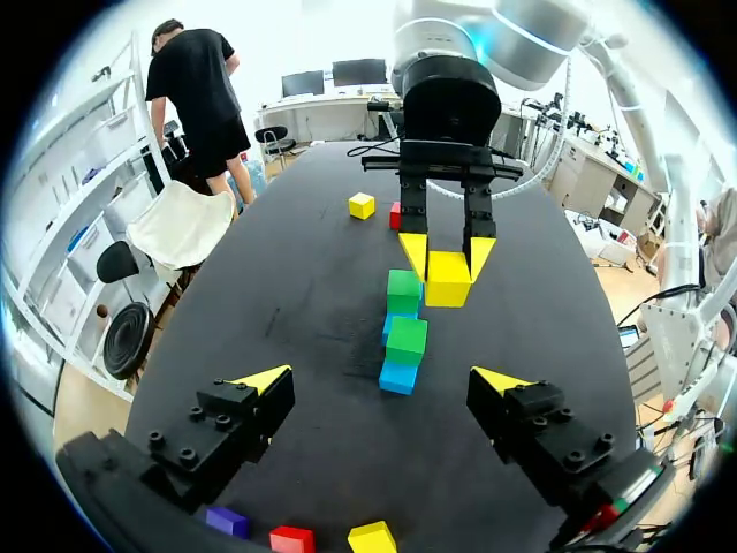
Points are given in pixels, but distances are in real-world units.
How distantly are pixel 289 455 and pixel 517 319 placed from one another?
29.4 centimetres

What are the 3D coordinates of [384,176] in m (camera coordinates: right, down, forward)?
(0.009, -0.228, 0.493)

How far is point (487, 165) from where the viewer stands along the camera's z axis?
0.543ft

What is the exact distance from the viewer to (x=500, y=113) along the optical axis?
0.398 feet

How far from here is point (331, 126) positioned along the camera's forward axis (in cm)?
271.0

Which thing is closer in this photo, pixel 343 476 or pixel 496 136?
pixel 343 476

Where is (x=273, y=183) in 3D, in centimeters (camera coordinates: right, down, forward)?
(-24.9, -23.0, 49.7)

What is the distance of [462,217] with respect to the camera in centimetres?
39.5

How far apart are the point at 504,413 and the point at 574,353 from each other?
0.869 feet

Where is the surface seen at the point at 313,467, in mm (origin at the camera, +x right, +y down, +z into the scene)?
(-60, 168, 167)

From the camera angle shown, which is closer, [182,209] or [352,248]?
[352,248]

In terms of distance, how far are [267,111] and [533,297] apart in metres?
2.976

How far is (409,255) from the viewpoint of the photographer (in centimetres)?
17.9

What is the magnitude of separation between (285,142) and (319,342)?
2251 millimetres

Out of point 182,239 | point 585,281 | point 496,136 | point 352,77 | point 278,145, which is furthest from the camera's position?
point 496,136

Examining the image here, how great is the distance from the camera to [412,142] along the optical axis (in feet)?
0.557

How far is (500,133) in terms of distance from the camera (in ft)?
7.296

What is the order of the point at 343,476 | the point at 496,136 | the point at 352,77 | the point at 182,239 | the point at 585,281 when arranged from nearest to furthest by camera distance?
1. the point at 343,476
2. the point at 585,281
3. the point at 182,239
4. the point at 352,77
5. the point at 496,136

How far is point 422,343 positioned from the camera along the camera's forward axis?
188 mm

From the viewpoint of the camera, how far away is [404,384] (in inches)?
7.60

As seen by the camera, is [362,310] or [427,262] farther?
[362,310]

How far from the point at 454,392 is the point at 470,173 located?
0.200m

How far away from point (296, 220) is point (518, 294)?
0.369 meters
